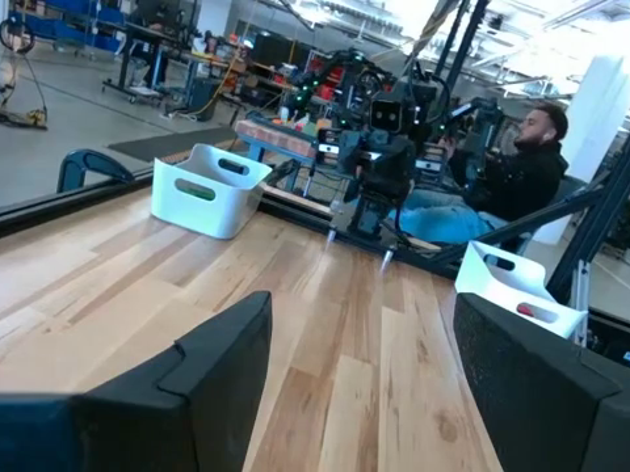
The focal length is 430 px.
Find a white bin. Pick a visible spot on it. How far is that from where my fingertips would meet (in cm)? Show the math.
Where the fingertips would meet: pixel (371, 314), depth ~ 11.0 cm
White bin: pixel (517, 296), depth ~ 56.2 cm
Ahead = object depth - fingertip depth = 56.2 - 11.0 = 45.2 cm
Right of the fingertips ~ 23.6 cm
Down from the fingertips ~ 5.6 cm
Total distance = sqrt(ahead**2 + right**2 + down**2) = sqrt(45.2**2 + 23.6**2 + 5.6**2) = 51.3 cm
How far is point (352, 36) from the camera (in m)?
4.144
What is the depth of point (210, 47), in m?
4.477
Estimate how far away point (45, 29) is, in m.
4.513
